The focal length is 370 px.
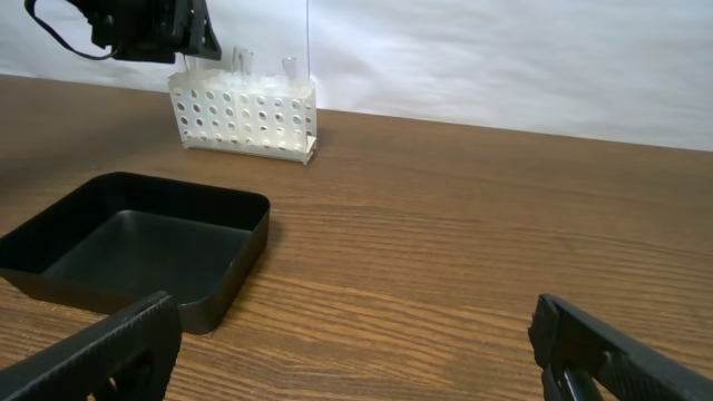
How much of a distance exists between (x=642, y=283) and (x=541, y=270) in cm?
8.8

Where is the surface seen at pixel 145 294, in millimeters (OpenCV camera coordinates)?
(-171, 73, 292)

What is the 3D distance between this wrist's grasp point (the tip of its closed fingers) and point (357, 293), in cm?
21.0

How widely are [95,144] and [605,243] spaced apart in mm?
639

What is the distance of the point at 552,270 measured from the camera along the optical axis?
33.5 centimetres

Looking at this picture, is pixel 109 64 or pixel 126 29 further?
pixel 109 64

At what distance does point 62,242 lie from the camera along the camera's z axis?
0.319 meters

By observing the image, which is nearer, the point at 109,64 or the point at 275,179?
the point at 275,179

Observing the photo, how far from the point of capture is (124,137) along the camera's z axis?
51.3 centimetres

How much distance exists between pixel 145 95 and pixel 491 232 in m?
0.620

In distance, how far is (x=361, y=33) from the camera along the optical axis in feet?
1.794

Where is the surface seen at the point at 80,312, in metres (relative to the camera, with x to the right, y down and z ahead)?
(-0.211, 0.082, 0.275)

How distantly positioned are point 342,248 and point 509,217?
0.190 metres

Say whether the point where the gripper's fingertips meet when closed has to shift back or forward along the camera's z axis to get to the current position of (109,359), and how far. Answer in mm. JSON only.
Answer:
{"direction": "back", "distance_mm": 26}

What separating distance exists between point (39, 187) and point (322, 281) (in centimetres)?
35.6

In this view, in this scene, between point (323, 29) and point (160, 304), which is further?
point (323, 29)

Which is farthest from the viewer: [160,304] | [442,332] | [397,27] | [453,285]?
[397,27]

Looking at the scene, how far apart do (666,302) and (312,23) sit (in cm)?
54.5

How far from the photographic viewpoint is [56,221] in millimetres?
314

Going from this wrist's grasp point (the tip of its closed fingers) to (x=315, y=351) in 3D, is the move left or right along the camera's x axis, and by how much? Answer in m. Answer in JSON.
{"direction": "left", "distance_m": 0.030}

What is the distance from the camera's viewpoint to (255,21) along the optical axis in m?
0.562

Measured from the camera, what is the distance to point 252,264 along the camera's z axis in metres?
0.313

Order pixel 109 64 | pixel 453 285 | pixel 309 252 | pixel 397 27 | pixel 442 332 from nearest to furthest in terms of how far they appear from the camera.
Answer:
pixel 442 332
pixel 453 285
pixel 309 252
pixel 397 27
pixel 109 64

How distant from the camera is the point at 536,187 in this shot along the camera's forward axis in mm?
450

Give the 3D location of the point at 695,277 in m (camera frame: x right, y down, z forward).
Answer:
(0.315, 0.068, 0.335)

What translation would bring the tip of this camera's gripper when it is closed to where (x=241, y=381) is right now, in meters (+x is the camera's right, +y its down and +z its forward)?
(-0.077, 0.088, 0.140)

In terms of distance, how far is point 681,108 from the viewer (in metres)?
0.526
